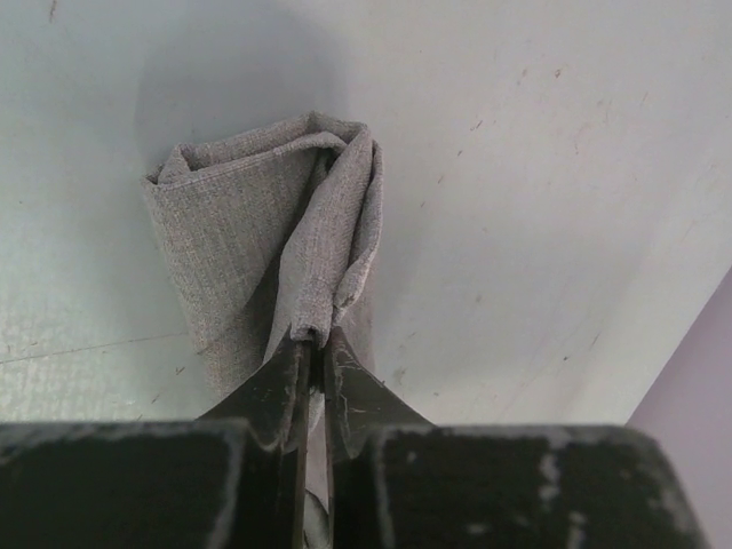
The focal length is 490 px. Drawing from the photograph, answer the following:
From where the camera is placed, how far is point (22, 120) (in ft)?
0.41

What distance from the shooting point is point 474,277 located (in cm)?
30.5

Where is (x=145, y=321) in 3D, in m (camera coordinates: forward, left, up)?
(0.177, 0.082, -0.018)

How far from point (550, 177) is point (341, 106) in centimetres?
16.8

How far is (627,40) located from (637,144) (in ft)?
0.30

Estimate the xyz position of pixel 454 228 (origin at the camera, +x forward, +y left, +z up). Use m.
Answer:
(0.269, -0.047, 0.025)

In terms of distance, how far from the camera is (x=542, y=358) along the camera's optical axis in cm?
43.7

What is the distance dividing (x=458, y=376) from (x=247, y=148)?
0.25m

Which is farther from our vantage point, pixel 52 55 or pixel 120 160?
pixel 120 160

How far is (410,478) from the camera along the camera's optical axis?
0.03 meters

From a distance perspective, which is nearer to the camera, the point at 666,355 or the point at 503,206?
the point at 503,206

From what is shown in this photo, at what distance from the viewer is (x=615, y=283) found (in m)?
0.46

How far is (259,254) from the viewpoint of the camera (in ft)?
0.57

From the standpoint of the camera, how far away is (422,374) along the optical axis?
0.32 m

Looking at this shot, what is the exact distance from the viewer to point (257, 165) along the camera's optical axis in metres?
0.16

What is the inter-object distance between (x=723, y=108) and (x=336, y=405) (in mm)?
462

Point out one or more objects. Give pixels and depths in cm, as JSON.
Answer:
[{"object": "napkin", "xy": [262, 229], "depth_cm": 16.9}]

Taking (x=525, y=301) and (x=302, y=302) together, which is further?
(x=525, y=301)
